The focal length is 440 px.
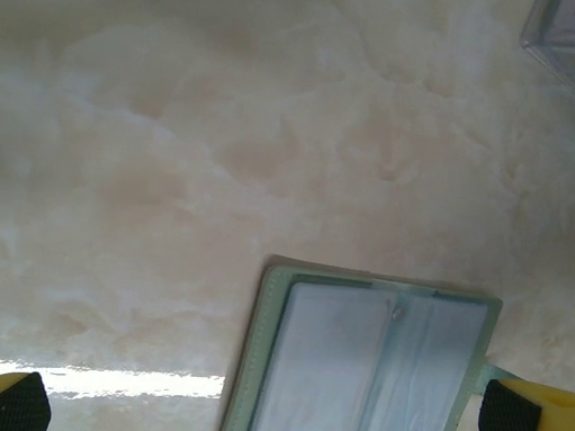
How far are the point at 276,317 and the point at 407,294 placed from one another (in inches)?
2.86

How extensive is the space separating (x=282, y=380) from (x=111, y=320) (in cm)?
7.9

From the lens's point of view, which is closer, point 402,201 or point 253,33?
point 253,33

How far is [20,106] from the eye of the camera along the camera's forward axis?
0.128 m

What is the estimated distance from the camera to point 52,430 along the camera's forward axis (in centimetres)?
15.2

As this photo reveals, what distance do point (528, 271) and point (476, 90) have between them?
123 mm

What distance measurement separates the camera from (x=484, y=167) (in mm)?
235

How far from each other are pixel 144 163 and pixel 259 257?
59 mm

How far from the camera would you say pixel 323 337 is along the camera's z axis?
198mm

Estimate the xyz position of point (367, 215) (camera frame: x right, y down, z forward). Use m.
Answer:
(0.036, 0.000, 0.203)

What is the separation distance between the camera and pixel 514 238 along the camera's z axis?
26.1cm

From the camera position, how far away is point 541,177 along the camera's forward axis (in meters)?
0.261

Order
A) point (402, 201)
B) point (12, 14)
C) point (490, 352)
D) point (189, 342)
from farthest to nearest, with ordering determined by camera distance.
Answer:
point (490, 352) > point (402, 201) > point (189, 342) > point (12, 14)

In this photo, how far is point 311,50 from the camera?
0.172 m

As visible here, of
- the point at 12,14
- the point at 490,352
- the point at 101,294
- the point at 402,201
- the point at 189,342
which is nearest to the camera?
the point at 12,14

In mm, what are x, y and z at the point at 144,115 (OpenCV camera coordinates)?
(-48, -33, 146)

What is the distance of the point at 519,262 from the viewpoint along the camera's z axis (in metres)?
0.269

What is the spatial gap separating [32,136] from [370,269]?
151mm

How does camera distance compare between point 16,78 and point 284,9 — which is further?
point 284,9

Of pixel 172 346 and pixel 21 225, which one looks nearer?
pixel 21 225

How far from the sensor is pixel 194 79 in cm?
15.2

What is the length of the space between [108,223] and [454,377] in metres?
0.208

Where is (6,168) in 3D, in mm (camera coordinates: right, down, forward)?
(-85, -14, 129)
